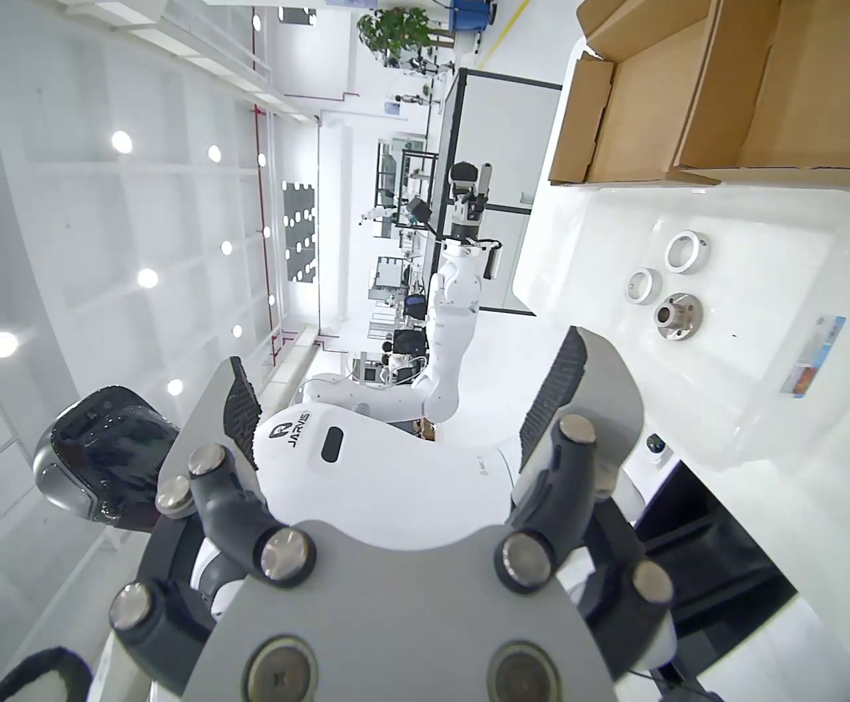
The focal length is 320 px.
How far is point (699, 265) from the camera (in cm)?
33.4
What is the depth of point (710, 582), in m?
0.58
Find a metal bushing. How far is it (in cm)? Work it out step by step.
Position in the image: (677, 315)
Edges: (661, 333), (697, 300)
Size in the image = √((697 − 661)² + (333 − 300)²) = 49 px
Physical size ≈ 5.3 cm
Distance = focal length × physical size ÷ size in the image = 320 × 5.3 ÷ 49 = 34.6 cm
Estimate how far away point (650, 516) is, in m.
0.74
